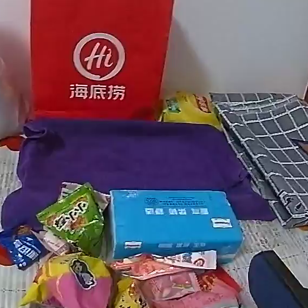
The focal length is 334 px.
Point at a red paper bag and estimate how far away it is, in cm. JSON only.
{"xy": [101, 49], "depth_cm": 52.6}
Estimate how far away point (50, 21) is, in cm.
48.7
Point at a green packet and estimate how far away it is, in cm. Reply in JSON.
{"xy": [74, 220], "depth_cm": 36.6}
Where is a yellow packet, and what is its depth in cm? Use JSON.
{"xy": [187, 107], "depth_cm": 65.1}
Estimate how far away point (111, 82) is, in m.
0.562
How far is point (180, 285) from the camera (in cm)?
33.7
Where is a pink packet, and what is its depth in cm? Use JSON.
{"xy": [195, 301], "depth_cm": 29.5}
